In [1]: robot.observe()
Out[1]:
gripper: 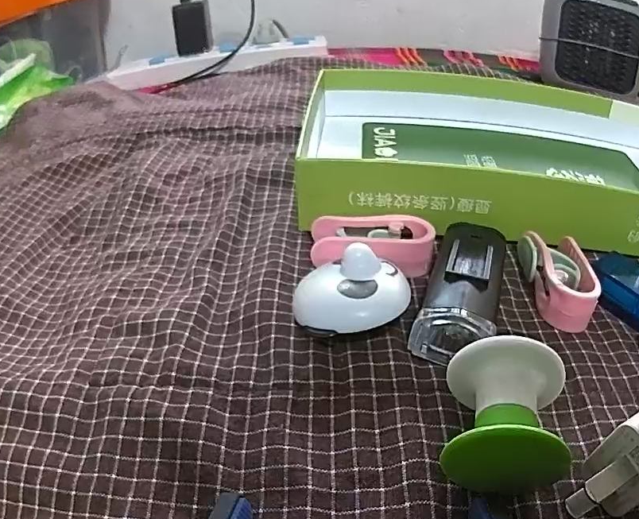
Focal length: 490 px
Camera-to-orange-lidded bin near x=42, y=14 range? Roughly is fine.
Roughly 0.51 meters
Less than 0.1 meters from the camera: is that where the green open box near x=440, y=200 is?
No
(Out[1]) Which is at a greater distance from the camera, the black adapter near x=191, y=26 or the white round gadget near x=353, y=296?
The black adapter
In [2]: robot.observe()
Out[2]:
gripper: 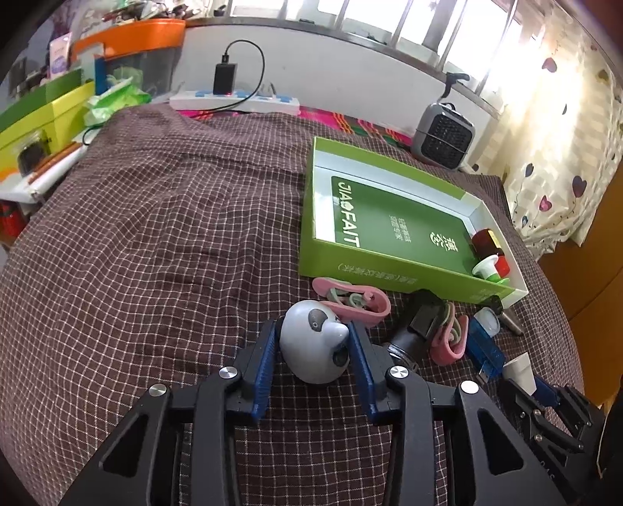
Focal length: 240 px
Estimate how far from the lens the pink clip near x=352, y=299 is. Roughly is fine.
Roughly 0.14 meters
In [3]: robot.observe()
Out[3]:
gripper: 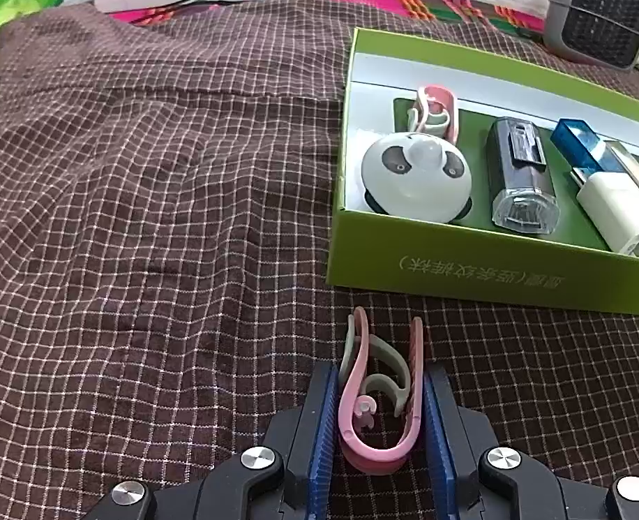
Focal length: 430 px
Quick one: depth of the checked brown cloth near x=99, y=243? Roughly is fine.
Roughly 0.15 meters
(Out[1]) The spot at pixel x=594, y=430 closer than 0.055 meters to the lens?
No
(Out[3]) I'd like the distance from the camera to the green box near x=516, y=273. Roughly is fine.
Roughly 0.13 meters
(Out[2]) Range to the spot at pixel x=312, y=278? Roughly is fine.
Roughly 0.16 meters
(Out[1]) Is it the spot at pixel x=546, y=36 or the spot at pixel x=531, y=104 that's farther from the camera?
The spot at pixel x=546, y=36
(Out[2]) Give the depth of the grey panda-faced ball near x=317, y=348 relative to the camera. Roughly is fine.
Roughly 0.11 meters
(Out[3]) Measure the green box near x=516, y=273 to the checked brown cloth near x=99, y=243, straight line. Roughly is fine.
Roughly 0.15 meters
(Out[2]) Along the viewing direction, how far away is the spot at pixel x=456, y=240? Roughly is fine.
Roughly 0.24 meters
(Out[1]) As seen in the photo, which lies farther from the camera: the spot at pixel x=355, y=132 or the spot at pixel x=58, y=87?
The spot at pixel x=58, y=87
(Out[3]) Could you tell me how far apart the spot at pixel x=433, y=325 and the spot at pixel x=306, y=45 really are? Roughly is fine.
Roughly 0.21 meters
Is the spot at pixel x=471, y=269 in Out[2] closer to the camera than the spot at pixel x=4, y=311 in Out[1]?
No
